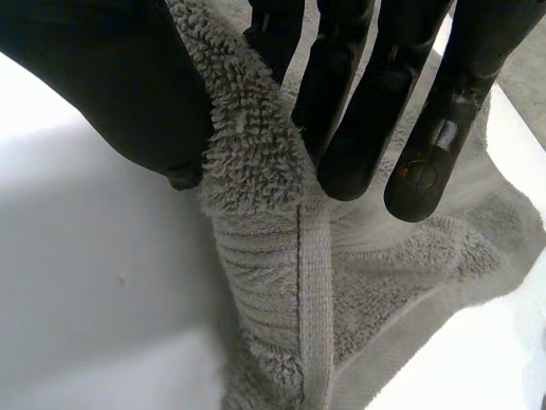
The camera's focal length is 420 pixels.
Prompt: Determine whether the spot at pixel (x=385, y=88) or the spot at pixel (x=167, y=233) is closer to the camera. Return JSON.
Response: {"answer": "spot at pixel (x=385, y=88)"}

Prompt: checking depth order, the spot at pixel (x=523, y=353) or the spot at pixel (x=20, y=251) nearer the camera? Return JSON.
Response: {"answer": "spot at pixel (x=20, y=251)"}

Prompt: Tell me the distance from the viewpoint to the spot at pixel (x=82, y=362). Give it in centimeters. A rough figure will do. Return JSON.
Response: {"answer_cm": 11}

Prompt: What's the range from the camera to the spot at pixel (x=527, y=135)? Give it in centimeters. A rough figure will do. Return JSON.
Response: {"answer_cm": 57}

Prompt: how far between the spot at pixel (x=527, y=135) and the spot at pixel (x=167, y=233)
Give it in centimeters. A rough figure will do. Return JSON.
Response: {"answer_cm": 58}

